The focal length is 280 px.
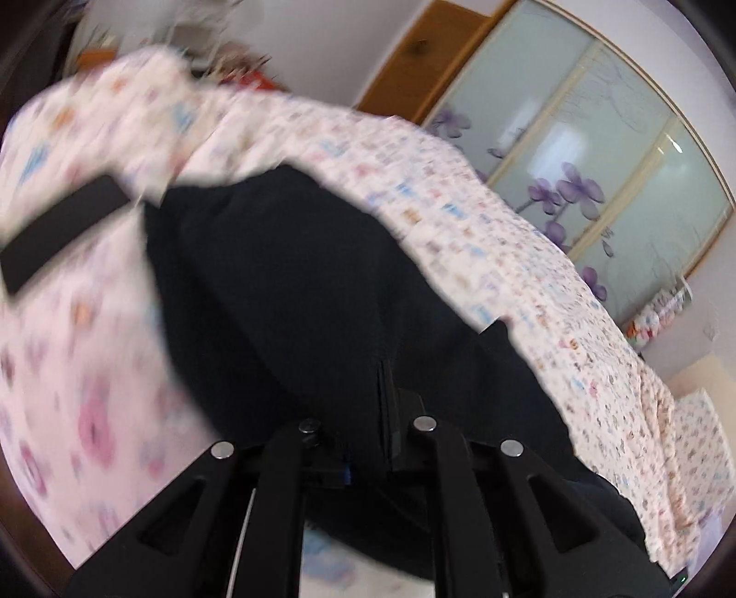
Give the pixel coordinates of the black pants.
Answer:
(295, 295)

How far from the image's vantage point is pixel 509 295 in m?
0.44

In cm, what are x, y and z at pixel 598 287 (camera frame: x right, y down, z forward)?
(182.9, -10.8, 168.1)

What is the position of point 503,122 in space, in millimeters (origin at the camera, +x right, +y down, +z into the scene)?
(1045, -1365, 1663)

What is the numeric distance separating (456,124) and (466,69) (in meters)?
0.53

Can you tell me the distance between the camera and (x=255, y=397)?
0.10 metres

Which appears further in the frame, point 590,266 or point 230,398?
point 590,266

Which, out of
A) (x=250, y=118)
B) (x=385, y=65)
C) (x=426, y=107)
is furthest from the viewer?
(x=385, y=65)

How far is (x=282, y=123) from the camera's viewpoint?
0.38 metres

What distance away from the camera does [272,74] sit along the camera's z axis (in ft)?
5.45

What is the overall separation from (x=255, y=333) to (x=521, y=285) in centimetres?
52.5

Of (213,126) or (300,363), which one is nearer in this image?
(300,363)

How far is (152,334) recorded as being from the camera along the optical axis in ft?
0.39

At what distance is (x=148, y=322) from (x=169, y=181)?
15.6 centimetres

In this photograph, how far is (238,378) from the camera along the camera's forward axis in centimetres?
10.5

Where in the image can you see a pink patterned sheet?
(83, 350)

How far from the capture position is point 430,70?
1.90 m

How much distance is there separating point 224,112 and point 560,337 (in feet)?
2.27

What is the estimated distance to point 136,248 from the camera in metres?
0.14
